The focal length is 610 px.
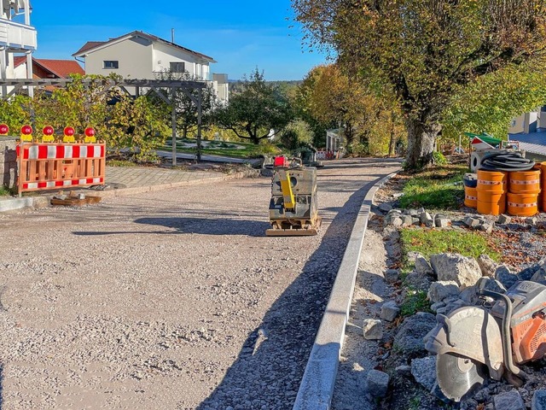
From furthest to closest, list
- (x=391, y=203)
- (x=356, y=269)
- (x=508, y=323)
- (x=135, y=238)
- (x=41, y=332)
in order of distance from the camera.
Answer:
(x=391, y=203), (x=135, y=238), (x=356, y=269), (x=41, y=332), (x=508, y=323)

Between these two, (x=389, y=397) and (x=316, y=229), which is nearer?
(x=389, y=397)

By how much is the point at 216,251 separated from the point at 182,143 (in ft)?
82.5

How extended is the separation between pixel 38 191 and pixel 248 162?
11.6 m

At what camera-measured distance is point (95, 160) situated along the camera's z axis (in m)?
13.6

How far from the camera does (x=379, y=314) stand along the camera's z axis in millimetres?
5289

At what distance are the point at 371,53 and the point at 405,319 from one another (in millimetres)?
12936

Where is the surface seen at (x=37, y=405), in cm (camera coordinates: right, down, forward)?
(-142, 121, 368)

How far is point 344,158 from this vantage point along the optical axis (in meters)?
38.6

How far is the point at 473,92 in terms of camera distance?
18.3 metres

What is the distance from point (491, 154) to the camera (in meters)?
10.8

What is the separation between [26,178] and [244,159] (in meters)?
14.4

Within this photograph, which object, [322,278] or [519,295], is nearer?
[519,295]

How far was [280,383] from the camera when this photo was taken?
13.1 feet

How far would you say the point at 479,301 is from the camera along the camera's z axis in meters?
4.21

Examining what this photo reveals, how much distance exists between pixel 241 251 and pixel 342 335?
11.8 ft

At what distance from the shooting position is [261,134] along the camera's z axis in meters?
43.2

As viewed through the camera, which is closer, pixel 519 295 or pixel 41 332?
pixel 519 295

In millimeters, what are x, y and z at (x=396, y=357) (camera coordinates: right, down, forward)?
(854, 1055, 4227)

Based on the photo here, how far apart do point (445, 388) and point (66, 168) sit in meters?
10.9

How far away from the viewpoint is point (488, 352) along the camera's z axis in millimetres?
3490

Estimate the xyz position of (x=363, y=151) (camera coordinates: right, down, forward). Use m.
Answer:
(6.13, -3.63, 41.53)

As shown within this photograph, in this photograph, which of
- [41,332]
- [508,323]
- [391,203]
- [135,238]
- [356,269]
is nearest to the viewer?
[508,323]
